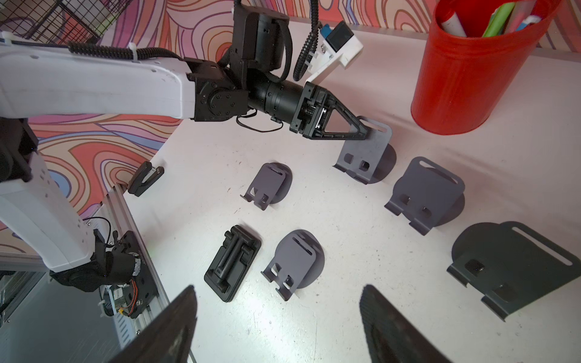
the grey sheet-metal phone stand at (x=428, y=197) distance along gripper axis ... 16 cm
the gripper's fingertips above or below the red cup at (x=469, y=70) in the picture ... Below
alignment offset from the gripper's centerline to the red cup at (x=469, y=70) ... 22 cm right, then 9 cm up
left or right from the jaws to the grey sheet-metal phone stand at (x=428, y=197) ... Right
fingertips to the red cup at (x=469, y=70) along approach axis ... 20 cm
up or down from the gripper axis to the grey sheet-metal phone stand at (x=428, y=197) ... Down
